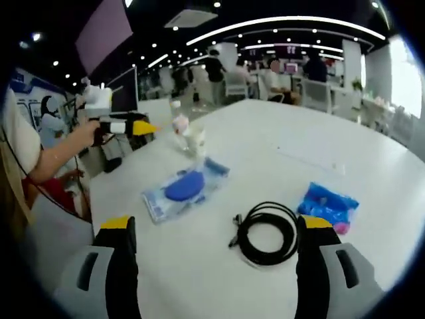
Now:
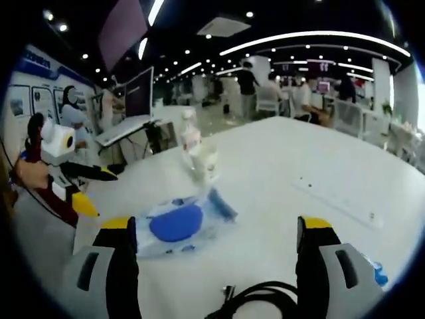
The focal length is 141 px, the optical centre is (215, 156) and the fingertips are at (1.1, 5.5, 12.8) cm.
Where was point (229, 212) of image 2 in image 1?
[223, 170]
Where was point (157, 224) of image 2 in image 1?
[171, 190]
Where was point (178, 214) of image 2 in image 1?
[185, 179]
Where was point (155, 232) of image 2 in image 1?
[170, 196]
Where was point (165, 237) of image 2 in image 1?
[181, 196]
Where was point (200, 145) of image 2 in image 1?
[189, 128]
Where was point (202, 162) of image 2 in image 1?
[195, 140]
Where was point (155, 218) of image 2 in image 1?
[167, 187]
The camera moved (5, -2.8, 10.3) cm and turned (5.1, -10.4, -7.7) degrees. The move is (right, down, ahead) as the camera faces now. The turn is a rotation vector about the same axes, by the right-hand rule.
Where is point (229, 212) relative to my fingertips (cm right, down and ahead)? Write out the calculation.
Match in image 1: (223, 170)
Lens distortion: too large to triangulate
Estimated depth ~ 22.7 cm
Right of the camera ~ 2.4 cm
Down from the camera ~ 9.6 cm
Offset = (right, down, depth) - fingertips = (2.4, 9.6, 22.7) - (1.1, 5.5, 12.8) = (1.3, 4.1, 9.9) cm
Would the fingertips close on that exact spot? no
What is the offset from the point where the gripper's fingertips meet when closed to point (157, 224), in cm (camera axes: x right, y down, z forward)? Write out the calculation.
Match in image 1: (171, 190)
Lens distortion: too large to triangulate
Estimated depth ~ 23.0 cm
Right of the camera ~ -10.9 cm
Down from the camera ~ 13.0 cm
Offset = (right, down, depth) - fingertips = (-10.9, 13.0, 23.0) - (1.1, 5.5, 12.8) = (-12.0, 7.5, 10.2) cm
Would the fingertips close on that exact spot? no
